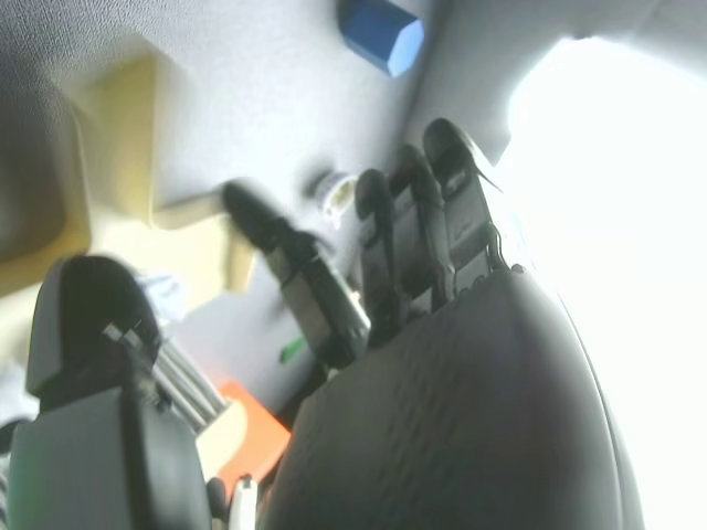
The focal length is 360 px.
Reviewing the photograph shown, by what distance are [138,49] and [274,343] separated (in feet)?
1.314

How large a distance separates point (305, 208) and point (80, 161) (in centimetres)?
17.9

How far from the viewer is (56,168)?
132 millimetres

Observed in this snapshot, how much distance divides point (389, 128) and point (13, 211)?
0.909 feet

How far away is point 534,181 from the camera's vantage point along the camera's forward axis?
0.334 m

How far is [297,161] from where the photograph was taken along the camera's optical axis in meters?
0.255

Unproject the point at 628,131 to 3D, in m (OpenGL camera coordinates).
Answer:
(0.180, 0.108, -0.260)

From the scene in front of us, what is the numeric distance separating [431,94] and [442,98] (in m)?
0.012

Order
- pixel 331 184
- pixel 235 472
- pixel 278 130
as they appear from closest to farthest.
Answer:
pixel 278 130 → pixel 331 184 → pixel 235 472

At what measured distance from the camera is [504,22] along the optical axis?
10.41 inches

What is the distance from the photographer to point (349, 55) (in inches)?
8.91

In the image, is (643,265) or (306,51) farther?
(643,265)

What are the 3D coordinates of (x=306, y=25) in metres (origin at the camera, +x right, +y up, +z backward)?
(-0.037, 0.131, -0.184)

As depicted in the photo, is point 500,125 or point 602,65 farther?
point 500,125

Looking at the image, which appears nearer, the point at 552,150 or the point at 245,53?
the point at 245,53

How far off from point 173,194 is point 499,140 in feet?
0.871

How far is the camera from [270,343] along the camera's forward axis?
18.49 inches

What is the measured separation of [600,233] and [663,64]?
0.148m

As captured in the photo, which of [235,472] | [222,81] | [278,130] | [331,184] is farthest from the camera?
[235,472]

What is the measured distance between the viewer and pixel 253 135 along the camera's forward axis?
0.205 metres

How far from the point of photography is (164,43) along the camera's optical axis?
0.441 ft

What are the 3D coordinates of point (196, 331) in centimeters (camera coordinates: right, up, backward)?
(-14.7, -4.0, -29.3)

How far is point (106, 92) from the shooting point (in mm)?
129
